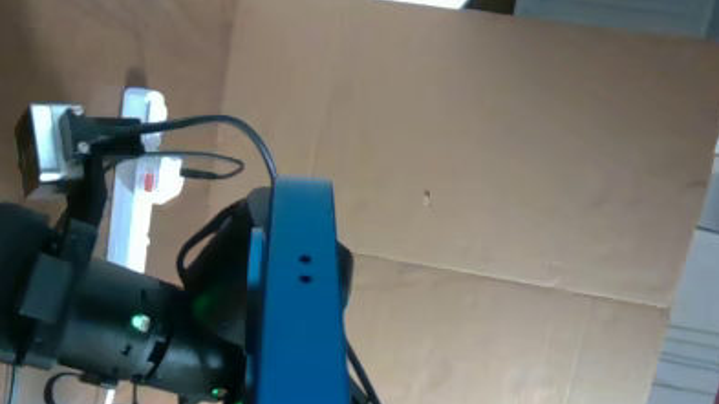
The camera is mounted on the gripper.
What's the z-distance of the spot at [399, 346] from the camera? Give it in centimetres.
~99.4 centimetres
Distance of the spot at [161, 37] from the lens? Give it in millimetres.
~640 millimetres
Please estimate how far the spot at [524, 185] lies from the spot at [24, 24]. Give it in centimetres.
~77.0 centimetres
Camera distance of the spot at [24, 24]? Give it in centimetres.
~37.0 centimetres
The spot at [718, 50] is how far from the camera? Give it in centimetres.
~94.7 centimetres
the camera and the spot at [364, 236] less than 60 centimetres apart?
no
